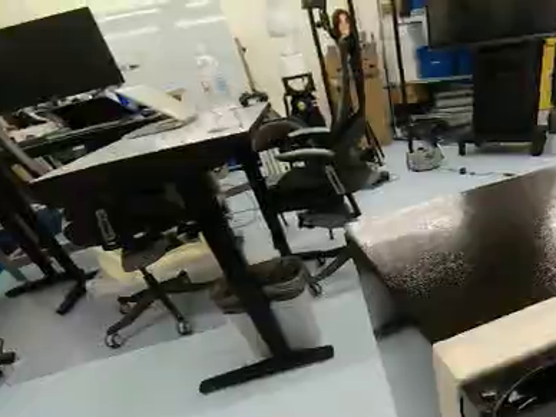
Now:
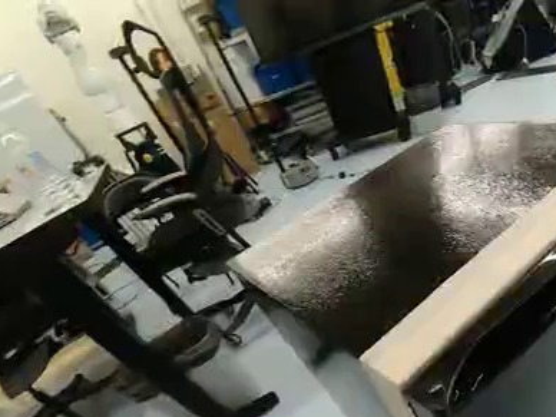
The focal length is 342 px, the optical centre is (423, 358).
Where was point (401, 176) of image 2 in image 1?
[522, 195]
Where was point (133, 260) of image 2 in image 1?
[260, 191]
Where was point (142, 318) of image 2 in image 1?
[249, 243]
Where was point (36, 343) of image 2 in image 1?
[161, 234]
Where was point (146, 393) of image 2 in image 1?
[233, 308]
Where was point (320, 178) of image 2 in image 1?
[440, 168]
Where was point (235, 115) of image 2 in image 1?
[388, 88]
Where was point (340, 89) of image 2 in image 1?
[491, 90]
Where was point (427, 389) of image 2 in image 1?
[481, 392]
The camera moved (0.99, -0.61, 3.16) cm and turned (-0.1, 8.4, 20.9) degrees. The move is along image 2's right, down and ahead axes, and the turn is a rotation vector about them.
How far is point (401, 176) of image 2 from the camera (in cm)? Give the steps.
Same point in image 1: (522, 195)
Lens distortion: small
Corrected for the turn = (522, 195) rotated by (0.1, -8.4, -20.9) degrees = (408, 182)
Parallax in x = 408 - 401 = 7 px, too small to triangulate
Depth ≈ 49.9 cm
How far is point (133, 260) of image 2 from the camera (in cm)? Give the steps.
Same point in image 1: (260, 191)
Lens distortion: small
Corrected for the turn = (260, 191) rotated by (0.1, -8.4, -20.9) degrees = (138, 259)
Parallax in x = 138 - 133 = 5 px, too small to triangulate
Depth ≈ 173.9 cm
